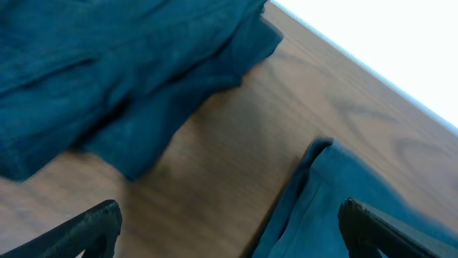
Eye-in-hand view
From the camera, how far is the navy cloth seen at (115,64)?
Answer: Somewhere near 12.2 cm.
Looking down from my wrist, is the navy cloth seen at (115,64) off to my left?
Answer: yes
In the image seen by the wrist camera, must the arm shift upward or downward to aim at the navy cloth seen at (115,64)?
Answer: Up in the wrist-cam view.
